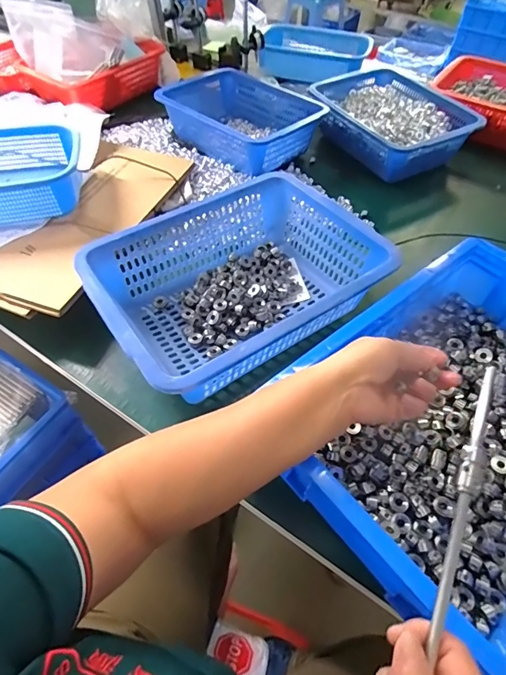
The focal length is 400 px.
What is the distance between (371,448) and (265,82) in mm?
910

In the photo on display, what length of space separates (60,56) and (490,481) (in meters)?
1.14

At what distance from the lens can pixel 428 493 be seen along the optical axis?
1.412ft

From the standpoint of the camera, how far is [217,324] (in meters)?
0.58

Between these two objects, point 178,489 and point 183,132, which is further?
point 183,132

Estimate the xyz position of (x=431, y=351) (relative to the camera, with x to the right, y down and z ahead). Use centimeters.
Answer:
(17.9, 1.4, 40.7)

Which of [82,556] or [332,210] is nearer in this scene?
[82,556]

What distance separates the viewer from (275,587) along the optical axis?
0.92 meters

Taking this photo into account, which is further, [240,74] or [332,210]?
[240,74]

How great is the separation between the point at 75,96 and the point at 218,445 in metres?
0.92

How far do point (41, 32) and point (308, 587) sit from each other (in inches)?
52.51

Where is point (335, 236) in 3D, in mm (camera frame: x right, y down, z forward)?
(123, -151, 604)

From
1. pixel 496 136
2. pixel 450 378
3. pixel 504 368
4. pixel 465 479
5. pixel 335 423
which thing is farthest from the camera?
pixel 496 136

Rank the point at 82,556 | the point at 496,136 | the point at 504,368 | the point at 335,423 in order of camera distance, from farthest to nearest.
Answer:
the point at 496,136, the point at 504,368, the point at 335,423, the point at 82,556

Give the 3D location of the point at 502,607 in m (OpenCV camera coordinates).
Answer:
(0.232, 0.251, 0.376)

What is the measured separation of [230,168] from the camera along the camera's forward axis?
818mm

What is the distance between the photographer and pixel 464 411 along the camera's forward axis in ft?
1.60

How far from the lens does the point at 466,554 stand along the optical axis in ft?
1.30

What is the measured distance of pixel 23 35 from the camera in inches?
35.07

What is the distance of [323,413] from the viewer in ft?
1.13

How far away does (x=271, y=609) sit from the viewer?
2.948 ft

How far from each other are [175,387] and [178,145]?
66.5cm

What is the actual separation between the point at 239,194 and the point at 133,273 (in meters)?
0.20
